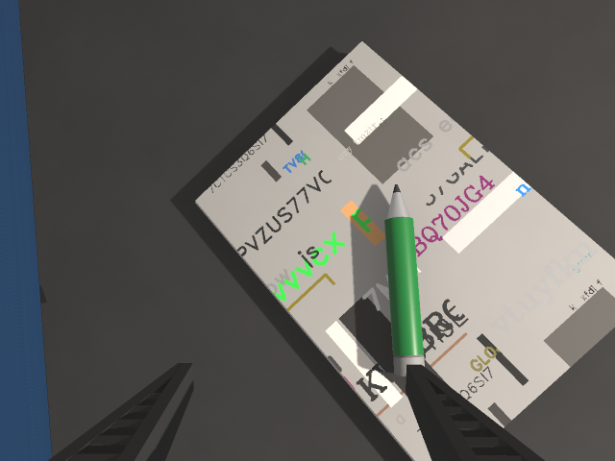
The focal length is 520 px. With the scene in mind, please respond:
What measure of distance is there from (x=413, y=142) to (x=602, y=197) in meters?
0.098

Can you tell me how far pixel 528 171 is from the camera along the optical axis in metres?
0.272

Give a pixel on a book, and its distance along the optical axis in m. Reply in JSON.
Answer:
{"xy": [471, 247], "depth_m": 0.258}

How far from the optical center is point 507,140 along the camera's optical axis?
10.94 inches

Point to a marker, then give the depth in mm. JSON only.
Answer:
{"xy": [403, 286], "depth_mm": 248}

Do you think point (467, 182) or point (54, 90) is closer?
point (467, 182)

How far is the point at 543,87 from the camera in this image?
0.279 metres

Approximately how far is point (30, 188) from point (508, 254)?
0.729 meters

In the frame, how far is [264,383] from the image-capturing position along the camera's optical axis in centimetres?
28.3

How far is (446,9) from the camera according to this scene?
30.2 cm

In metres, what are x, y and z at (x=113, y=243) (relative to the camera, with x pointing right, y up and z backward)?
(-0.121, -0.008, -0.324)

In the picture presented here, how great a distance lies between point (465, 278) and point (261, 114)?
15.5cm

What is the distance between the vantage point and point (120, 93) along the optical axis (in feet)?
1.136

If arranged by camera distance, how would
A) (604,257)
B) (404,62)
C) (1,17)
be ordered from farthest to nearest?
1. (1,17)
2. (404,62)
3. (604,257)

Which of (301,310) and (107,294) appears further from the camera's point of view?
(107,294)

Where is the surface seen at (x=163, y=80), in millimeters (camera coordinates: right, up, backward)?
(-95, 99, -340)

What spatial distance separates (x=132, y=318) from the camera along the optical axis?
0.310 metres

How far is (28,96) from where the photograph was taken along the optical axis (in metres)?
0.365

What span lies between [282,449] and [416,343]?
9.5cm
